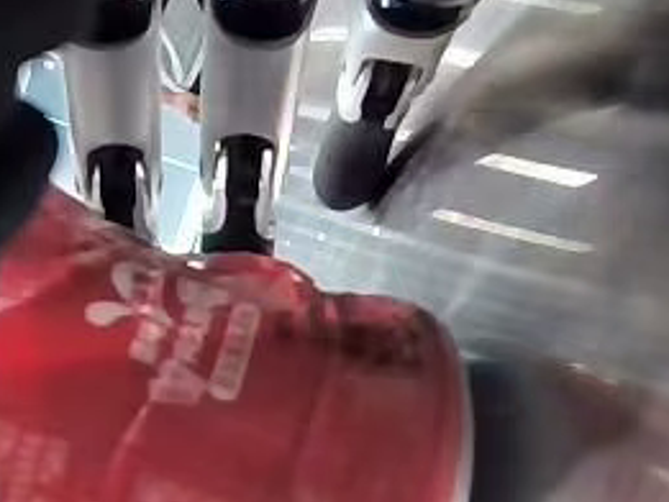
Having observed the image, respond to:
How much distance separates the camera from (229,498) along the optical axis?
4.25 inches

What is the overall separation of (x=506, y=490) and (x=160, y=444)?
8.7 centimetres

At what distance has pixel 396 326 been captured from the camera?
136 mm

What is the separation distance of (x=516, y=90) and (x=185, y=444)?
119mm

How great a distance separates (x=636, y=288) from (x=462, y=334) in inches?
1.41

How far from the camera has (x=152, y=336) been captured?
0.374ft

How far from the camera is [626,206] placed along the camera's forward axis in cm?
17.4

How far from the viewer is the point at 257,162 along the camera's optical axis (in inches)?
6.66

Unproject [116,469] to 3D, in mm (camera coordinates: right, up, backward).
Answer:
(-30, -31, -105)

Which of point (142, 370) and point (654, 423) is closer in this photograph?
point (142, 370)

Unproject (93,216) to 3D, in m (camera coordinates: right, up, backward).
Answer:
(-0.041, 0.006, -0.130)

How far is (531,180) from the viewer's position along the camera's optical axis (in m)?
0.185

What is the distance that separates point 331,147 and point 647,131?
5.9 cm

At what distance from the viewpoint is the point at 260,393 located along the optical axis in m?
0.116

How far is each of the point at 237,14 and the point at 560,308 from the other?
0.090 meters

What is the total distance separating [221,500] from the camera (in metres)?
0.107

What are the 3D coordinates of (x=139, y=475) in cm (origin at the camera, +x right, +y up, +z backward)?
(-2.7, -3.2, -10.6)

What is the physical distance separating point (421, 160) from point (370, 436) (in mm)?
96

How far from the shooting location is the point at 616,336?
0.560 ft
